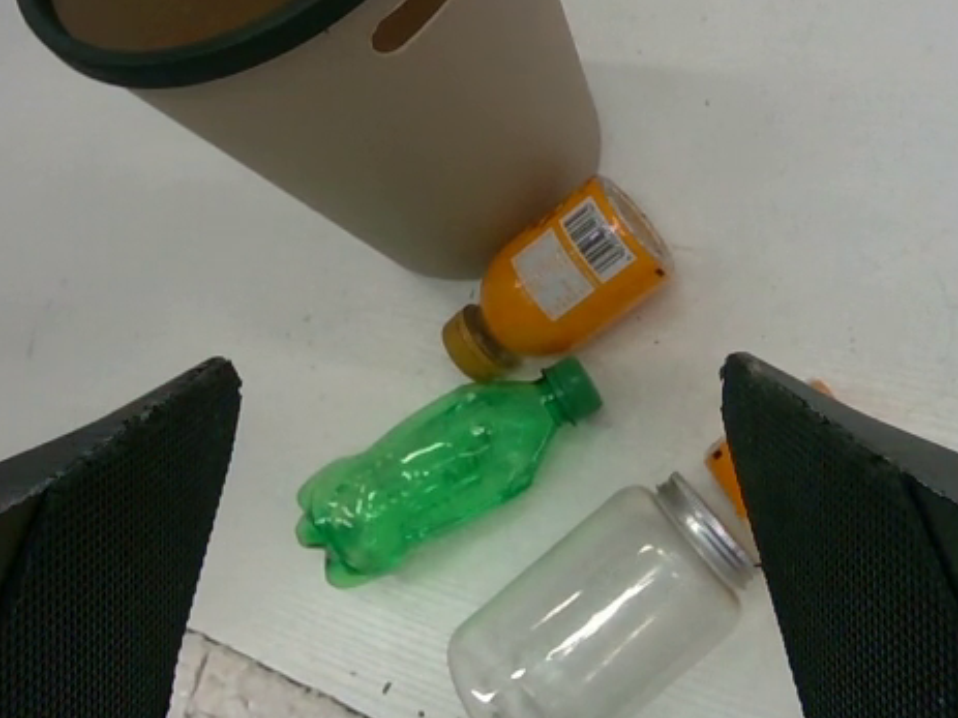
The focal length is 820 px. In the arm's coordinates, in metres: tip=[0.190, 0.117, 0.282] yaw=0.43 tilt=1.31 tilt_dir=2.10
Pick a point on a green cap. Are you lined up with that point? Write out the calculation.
Green cap: at (576, 394)
Spot straight below the gripper: (677, 497)
Gap right in the picture: about -0.047 m
Gap up in the picture: about 0.053 m
Picture right, in the arm's axes = (cos(yaw), sin(yaw)) = (cos(0.43), sin(0.43)) = (0.909, 0.417)
Picture up, in the arm's axes = (-sin(yaw), cos(yaw)) = (-0.417, 0.909)
Move = gap right * picture right + gap up * picture up = -0.047 * (0.909, 0.417) + 0.053 * (-0.417, 0.909) = (-0.065, 0.029) m
Goal = tip + move = (0.190, 0.117) + (-0.065, 0.029) = (0.125, 0.146) m
Distance to move = sqrt((-0.065)^2 + 0.029^2) = 0.071 m
Lined up (within 0.02 m)? 0.071 >= 0.02, so no
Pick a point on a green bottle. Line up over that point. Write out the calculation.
Green bottle: at (464, 452)
Spot straight below the gripper: (677, 497)
Gap right in the picture: about -0.102 m
Gap up in the picture: about 0.028 m
Picture right, in the arm's axes = (cos(yaw), sin(yaw)) = (cos(0.43), sin(0.43)) = (0.909, 0.417)
Picture up, in the arm's axes = (-sin(yaw), cos(yaw)) = (-0.417, 0.909)
Move = gap right * picture right + gap up * picture up = -0.102 * (0.909, 0.417) + 0.028 * (-0.417, 0.909) = (-0.104, -0.017) m
Goal = tip + move = (0.190, 0.117) + (-0.104, -0.017) = (0.086, 0.100) m
Distance to move = sqrt((-0.104)^2 + (-0.017)^2) = 0.105 m
Lined up before the move (within 0.02 m)? 0.105 >= 0.02, so no
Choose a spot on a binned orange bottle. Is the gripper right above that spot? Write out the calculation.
Binned orange bottle: at (592, 259)
Spot straight below the gripper: (677, 497)
Gap right in the picture: about -0.028 m
Gap up in the picture: about 0.107 m
Picture right, in the arm's axes = (cos(yaw), sin(yaw)) = (cos(0.43), sin(0.43)) = (0.909, 0.417)
Picture up, in the arm's axes = (-sin(yaw), cos(yaw)) = (-0.417, 0.909)
Move = gap right * picture right + gap up * picture up = -0.028 * (0.909, 0.417) + 0.107 * (-0.417, 0.909) = (-0.070, 0.086) m
Goal = tip + move = (0.190, 0.117) + (-0.070, 0.086) = (0.120, 0.203) m
Distance to move = sqrt((-0.070)^2 + 0.086^2) = 0.111 m
Lined up (within 0.02 m)? 0.111 >= 0.02, so no
